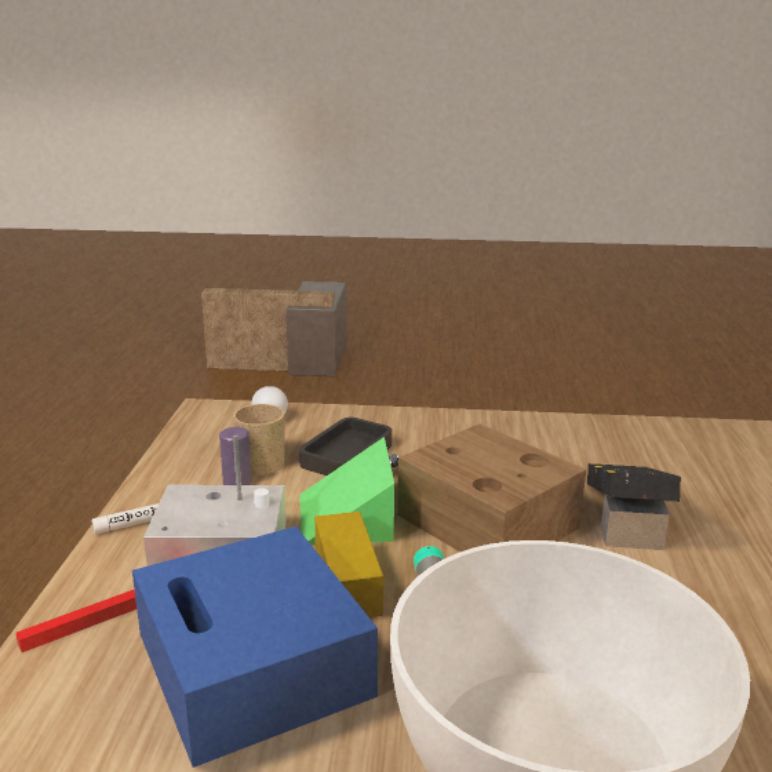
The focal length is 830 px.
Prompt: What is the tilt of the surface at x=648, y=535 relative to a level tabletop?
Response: 90 degrees

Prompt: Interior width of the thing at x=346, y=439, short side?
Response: 5.5 cm

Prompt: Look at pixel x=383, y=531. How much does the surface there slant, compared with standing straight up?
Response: 0 degrees

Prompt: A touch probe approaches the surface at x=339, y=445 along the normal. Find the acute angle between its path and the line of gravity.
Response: 1 degree

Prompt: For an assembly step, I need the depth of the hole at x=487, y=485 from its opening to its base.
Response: 1.0 cm

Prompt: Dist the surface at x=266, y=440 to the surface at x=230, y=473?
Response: 5.1 cm

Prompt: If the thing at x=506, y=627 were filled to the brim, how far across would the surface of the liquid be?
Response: 19.7 cm

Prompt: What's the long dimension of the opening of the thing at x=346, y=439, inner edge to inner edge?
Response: 9.3 cm

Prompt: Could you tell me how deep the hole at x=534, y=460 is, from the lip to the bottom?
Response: 0.7 cm

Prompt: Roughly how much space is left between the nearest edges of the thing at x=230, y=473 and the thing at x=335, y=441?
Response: 5.6 cm

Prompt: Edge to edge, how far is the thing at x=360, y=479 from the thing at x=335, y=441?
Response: 2.6 cm

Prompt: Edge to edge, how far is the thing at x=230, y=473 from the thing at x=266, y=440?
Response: 0.5 cm

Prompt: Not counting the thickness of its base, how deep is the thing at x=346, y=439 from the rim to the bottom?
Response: 1.3 cm

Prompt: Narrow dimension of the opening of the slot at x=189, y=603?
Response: 1.7 cm

